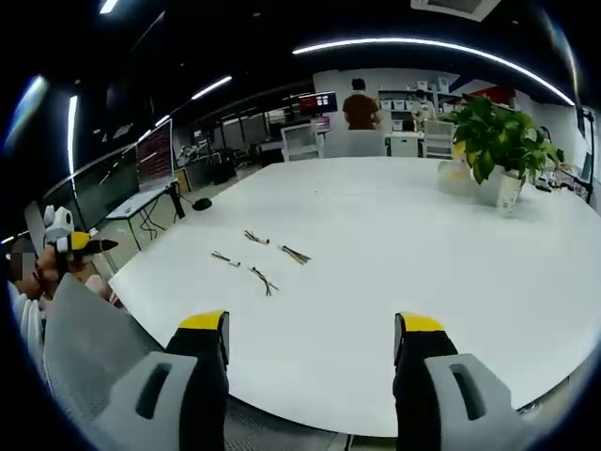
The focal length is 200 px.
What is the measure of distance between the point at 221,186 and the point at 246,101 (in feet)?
8.409

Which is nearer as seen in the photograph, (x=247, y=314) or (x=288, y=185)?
(x=247, y=314)

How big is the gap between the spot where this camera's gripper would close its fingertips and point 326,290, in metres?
0.159

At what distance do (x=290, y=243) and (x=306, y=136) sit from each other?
2.327m

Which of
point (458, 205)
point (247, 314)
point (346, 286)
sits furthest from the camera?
point (458, 205)

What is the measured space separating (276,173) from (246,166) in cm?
439.1

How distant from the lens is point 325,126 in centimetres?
303.8

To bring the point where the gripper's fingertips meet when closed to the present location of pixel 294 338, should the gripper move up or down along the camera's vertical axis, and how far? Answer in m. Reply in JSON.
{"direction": "down", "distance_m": 0.082}

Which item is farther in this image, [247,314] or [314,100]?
[314,100]

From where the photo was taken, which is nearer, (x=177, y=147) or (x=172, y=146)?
(x=172, y=146)

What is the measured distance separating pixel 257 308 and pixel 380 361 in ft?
0.604

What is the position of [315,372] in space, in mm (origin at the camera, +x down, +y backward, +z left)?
(158, -175, -8)

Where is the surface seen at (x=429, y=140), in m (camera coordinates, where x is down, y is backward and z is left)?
(-1.239, -2.215, -1.725)

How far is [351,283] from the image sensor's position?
28.6 centimetres

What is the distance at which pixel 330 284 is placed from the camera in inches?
11.52

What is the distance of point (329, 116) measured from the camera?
306.0cm

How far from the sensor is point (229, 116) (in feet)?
15.085

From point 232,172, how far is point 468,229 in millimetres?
5162

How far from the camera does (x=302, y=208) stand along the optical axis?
552mm

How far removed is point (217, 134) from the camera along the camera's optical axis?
472.4 cm

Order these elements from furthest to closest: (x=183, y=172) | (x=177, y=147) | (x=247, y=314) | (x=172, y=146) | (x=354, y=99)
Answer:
(x=177, y=147) > (x=183, y=172) > (x=354, y=99) > (x=172, y=146) > (x=247, y=314)

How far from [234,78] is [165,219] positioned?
3.866 meters

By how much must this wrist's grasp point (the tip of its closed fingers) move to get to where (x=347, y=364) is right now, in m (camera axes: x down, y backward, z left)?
(0.095, -0.051, -0.033)

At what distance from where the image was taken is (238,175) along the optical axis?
4.643m

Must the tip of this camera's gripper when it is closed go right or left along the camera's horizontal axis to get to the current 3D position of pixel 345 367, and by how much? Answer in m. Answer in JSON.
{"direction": "right", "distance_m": 0.030}

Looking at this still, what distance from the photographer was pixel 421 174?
695mm

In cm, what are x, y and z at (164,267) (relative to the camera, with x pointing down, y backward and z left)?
(9.7, -39.1, 35.3)
